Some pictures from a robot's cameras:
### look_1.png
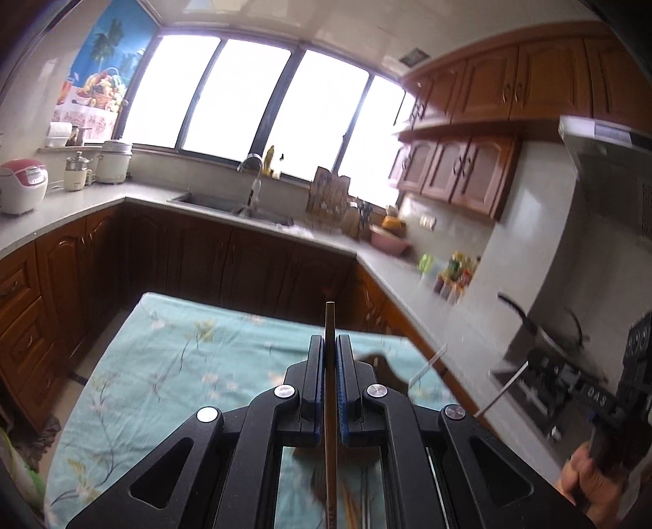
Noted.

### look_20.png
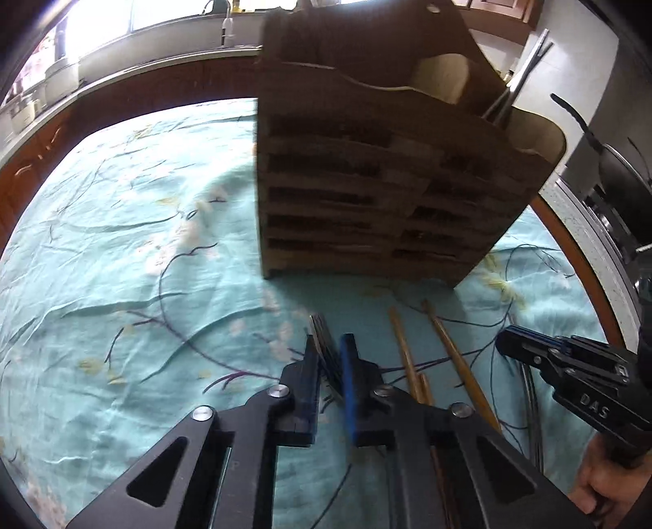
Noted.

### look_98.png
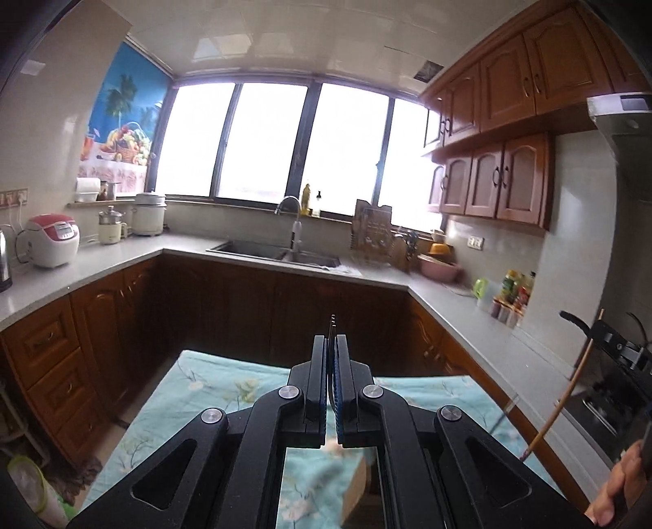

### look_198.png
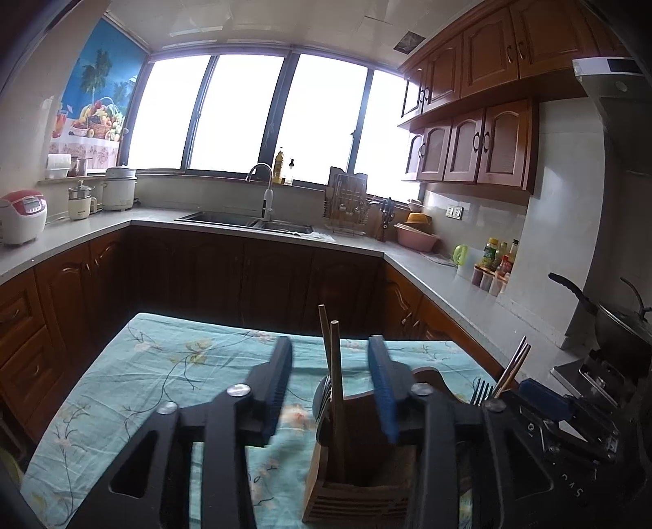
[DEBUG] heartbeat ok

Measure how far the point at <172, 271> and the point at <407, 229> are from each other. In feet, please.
5.2 ft
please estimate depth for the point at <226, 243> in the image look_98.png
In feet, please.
5.3 ft
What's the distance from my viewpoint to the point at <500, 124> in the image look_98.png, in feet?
2.6 ft
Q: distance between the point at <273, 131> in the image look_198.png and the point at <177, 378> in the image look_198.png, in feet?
6.4 ft
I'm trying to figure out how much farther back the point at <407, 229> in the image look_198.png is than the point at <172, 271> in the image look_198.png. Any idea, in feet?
1.8 ft
